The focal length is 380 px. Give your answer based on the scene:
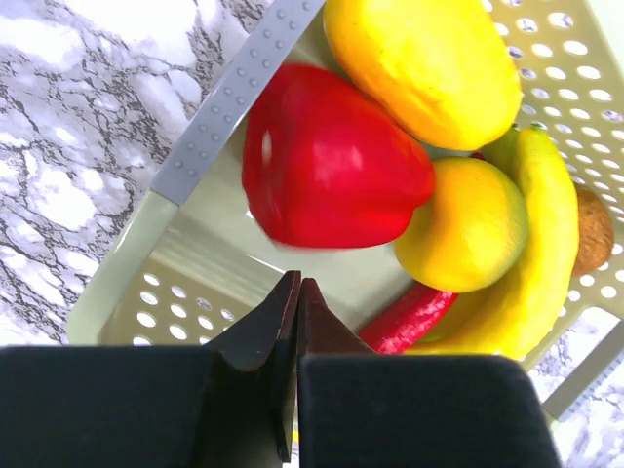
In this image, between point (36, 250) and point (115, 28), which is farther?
point (36, 250)

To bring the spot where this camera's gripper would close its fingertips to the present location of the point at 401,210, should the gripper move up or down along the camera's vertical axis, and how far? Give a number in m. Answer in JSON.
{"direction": "up", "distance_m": 0.032}

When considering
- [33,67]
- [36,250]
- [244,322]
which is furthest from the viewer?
[36,250]

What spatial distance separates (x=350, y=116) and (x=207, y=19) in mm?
81

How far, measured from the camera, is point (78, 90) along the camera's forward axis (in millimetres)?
165

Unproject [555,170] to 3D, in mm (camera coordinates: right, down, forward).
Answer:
(125, -36, 196)

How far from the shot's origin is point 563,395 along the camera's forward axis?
0.882 ft

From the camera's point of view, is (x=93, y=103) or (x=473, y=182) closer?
(x=93, y=103)

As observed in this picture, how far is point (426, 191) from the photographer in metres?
0.179

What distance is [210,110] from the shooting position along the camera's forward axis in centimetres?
11.3

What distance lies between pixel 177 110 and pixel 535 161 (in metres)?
0.182

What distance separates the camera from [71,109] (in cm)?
16.7

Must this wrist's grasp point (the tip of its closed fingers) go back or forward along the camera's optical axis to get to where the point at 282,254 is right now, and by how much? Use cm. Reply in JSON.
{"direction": "forward", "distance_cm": 7.8}

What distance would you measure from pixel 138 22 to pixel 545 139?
0.206m

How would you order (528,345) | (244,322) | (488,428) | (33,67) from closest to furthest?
(488,428)
(244,322)
(33,67)
(528,345)

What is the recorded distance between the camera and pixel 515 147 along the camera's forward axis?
0.204 m

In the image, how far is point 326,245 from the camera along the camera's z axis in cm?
17.1

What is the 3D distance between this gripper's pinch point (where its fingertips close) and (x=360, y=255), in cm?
10.2

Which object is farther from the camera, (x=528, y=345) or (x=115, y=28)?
(x=528, y=345)

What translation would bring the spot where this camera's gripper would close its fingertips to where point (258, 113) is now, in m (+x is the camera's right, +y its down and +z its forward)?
(-0.018, -0.073, 0.016)

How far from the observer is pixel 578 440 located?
468mm

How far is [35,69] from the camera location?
15.8 cm

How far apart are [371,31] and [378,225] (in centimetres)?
8.0

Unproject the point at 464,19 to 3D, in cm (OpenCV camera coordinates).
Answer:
(6.0, -8.8, 15.2)

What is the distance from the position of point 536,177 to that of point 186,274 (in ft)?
0.637

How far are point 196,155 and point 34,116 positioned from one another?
0.336ft

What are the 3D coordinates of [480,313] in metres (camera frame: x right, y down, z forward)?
(0.100, 0.045, 0.229)
